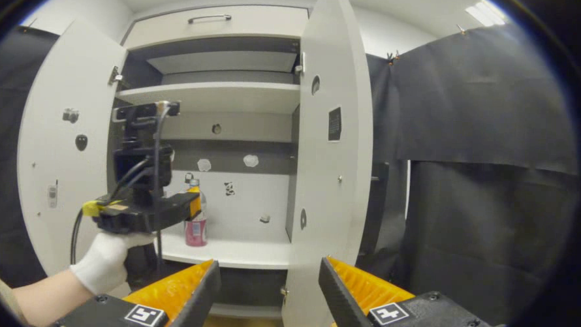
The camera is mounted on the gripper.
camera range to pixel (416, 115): 87 centimetres.
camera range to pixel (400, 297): 8 centimetres.
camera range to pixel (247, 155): 66 centimetres.
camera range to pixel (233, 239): 54 centimetres.
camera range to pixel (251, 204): 66 centimetres.
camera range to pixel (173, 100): 49 centimetres.
